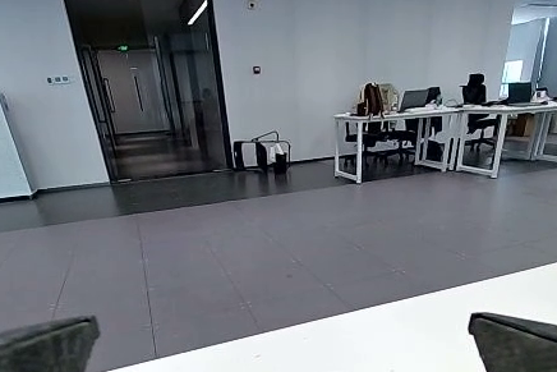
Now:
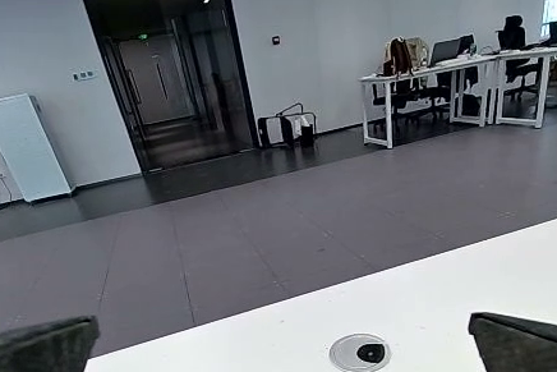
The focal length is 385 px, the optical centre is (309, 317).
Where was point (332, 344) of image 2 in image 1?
out of view
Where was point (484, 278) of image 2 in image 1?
[450, 325]
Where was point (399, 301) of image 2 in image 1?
[371, 342]
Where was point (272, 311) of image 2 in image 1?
[248, 344]
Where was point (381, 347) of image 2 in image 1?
out of view
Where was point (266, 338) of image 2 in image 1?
out of view
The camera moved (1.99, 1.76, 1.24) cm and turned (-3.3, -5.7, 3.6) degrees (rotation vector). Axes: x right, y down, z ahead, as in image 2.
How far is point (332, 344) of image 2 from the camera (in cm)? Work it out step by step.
Same point in image 1: out of view, so can't triangulate
Estimated depth ~ 42.3 cm
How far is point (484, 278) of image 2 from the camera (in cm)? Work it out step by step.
Same point in image 1: (450, 325)
Lens distortion: small
Corrected for the turn = (450, 325) rotated by (3.3, 5.7, -3.6) degrees = (495, 292)
Shift in y = 292 - 278 = 14 px
Pixels from centre = 292 - 317 = -25 px
Depth = (focal length * move down - pixels from centre * move ahead) / shift = (385 * 1.76 - (-25) * 1.24) / 14 = (677.6 - (-31)) / 14 = 708.6 / 14 = 50.6 cm
